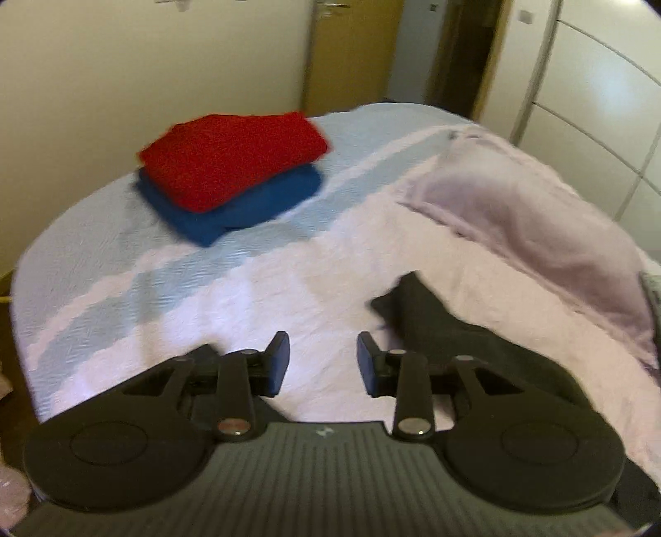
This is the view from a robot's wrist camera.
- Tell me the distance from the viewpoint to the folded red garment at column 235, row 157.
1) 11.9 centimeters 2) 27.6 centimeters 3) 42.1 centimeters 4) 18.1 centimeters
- 3
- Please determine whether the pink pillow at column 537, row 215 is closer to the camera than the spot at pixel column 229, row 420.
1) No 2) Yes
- 1
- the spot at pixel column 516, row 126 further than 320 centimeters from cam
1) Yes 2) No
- 2
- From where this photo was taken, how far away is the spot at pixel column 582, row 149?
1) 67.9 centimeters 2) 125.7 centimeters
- 2
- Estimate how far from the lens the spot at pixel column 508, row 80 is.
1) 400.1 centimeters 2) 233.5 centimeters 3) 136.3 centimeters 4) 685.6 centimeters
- 3
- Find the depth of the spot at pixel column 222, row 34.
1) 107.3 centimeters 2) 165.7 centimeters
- 1
